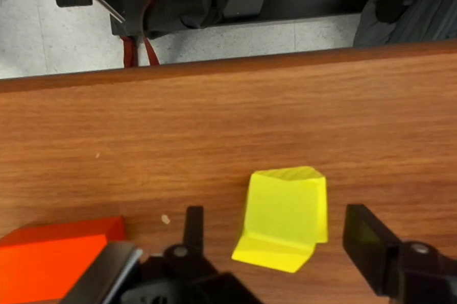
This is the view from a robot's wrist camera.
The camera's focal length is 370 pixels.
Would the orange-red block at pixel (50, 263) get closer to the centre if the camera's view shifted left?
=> yes
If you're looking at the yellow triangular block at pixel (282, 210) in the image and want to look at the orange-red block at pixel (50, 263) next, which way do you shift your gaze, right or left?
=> left
